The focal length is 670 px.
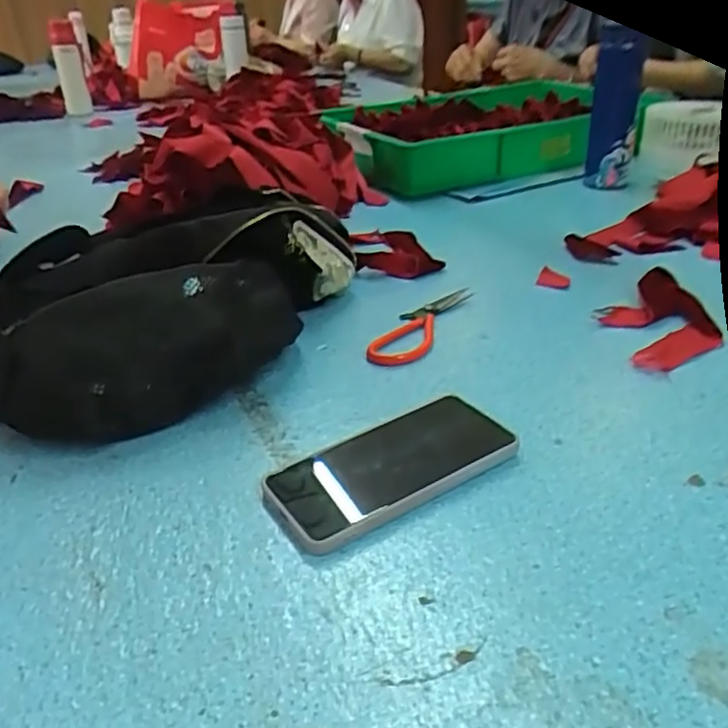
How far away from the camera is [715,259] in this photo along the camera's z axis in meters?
0.723

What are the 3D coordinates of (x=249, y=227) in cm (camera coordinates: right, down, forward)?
(-10.1, -12.1, 59.2)

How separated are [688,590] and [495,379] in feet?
0.738

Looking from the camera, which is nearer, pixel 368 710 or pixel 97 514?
pixel 368 710

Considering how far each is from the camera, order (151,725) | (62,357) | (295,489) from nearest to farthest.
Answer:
(151,725), (295,489), (62,357)

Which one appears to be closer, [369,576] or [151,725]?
[151,725]

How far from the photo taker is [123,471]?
0.468 meters

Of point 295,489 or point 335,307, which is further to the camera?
point 335,307

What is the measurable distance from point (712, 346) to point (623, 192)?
45.8cm

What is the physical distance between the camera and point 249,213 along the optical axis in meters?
0.603

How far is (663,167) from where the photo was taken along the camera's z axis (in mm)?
945

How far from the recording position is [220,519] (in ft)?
1.381

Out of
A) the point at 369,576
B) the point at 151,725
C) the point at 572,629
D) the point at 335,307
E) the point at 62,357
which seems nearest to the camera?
the point at 151,725

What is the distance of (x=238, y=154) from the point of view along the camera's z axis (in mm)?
806

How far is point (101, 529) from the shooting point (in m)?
0.419

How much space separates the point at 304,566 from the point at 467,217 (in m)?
0.589

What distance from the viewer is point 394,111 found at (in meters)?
1.152

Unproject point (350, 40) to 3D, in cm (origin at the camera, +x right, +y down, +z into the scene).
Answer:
(-4.5, -105.8, 219.1)

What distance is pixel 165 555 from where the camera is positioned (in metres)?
0.398

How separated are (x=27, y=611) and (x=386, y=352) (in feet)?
1.085

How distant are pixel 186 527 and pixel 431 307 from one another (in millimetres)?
331

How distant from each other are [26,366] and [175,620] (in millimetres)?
213

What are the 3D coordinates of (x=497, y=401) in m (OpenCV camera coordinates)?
(0.101, 0.028, 0.507)
